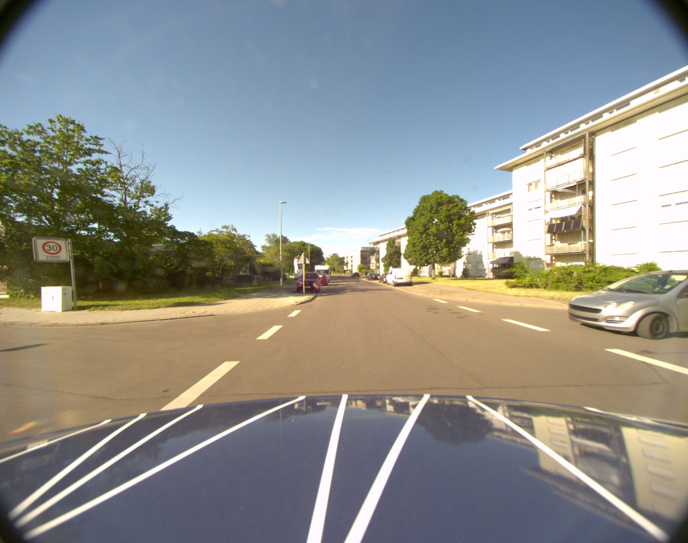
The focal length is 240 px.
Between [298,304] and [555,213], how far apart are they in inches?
1360

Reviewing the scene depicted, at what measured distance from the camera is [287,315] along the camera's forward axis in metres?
9.75

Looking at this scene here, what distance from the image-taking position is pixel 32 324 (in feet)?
27.3

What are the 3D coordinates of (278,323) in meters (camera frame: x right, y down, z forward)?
(-2.28, 1.67, 8.29)

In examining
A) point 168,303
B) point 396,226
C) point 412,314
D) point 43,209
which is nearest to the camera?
point 412,314

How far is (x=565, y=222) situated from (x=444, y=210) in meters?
15.4

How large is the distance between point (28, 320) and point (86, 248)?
5.65 metres

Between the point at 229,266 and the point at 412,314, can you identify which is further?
the point at 229,266

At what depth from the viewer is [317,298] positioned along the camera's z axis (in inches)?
650

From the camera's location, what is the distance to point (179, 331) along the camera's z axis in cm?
715

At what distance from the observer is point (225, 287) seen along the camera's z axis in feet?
80.0

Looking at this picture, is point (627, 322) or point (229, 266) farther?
point (229, 266)

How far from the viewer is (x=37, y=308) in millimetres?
10928

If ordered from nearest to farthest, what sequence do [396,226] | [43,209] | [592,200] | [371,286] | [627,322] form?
[627,322]
[43,209]
[371,286]
[592,200]
[396,226]

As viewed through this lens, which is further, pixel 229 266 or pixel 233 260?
pixel 233 260

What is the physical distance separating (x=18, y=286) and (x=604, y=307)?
2485 cm

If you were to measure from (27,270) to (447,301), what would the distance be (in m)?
20.7

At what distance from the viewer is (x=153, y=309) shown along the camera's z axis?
10.4 meters

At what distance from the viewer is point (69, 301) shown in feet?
33.3

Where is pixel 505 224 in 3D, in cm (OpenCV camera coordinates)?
(2702, -832, 4079)

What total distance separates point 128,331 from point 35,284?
10.0 m

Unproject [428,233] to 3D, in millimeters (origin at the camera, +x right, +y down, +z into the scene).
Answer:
(10047, -4940, 29196)

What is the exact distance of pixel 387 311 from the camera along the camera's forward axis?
362 inches
